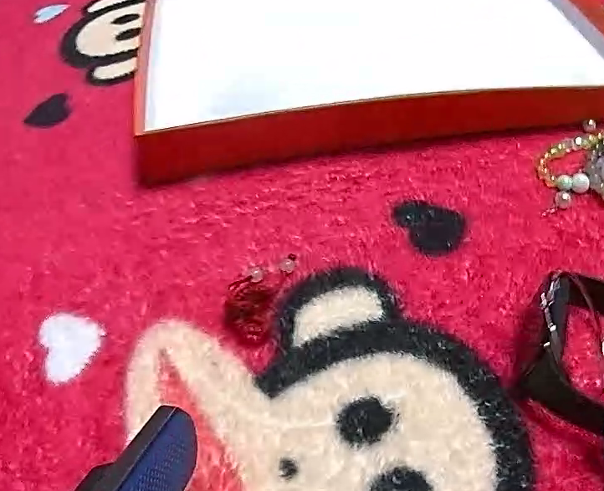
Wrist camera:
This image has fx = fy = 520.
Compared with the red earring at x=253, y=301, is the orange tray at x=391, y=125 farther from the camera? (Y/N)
Y
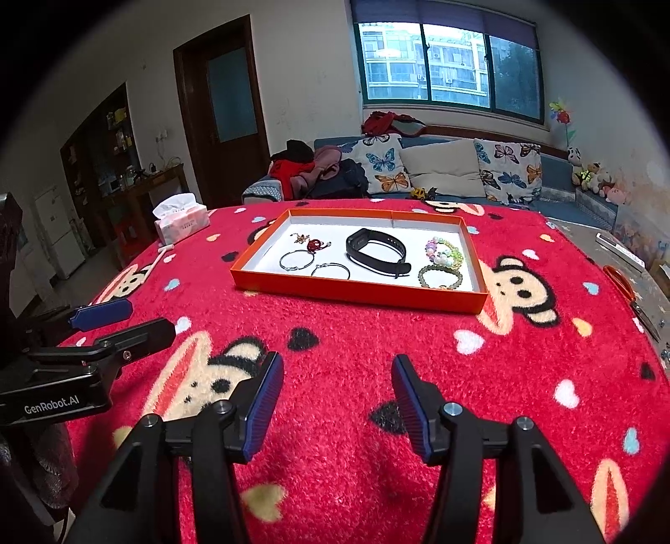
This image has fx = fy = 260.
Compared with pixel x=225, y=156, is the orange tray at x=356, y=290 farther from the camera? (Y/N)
N
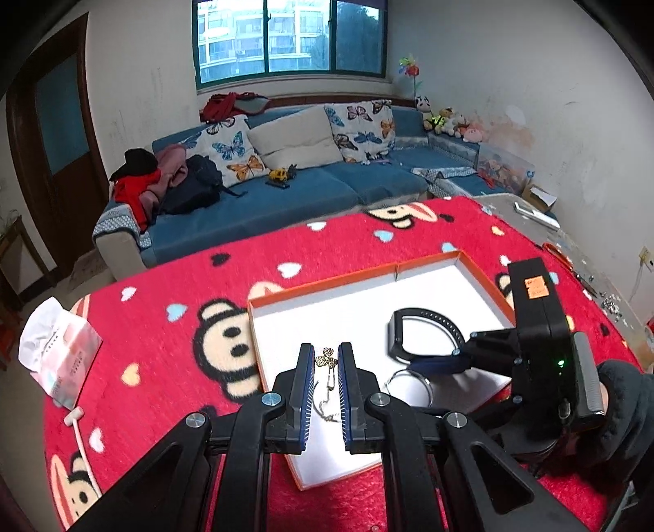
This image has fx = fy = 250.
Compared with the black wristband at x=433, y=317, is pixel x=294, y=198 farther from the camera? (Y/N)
Y
